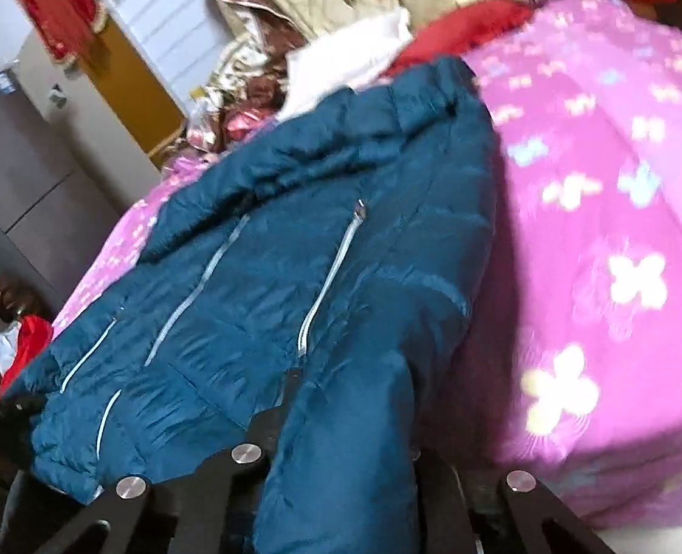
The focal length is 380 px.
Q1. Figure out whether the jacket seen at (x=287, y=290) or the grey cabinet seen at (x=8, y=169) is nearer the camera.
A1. The jacket

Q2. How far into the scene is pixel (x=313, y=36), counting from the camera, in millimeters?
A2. 1028mm

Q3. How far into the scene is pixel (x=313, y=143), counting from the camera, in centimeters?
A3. 38.3cm

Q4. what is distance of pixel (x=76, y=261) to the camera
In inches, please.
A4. 52.1in

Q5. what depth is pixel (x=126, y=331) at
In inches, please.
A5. 13.5in

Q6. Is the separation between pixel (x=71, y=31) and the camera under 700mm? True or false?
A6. False

